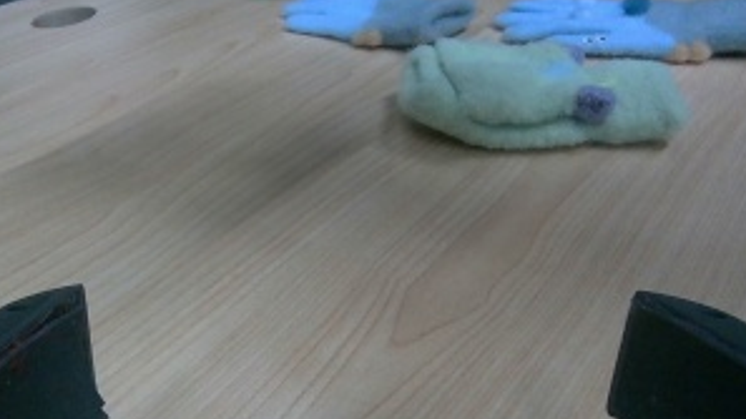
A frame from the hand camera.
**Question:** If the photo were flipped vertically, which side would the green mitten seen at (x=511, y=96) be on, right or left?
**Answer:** right

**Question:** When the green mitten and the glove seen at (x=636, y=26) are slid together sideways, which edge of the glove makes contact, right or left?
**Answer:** left

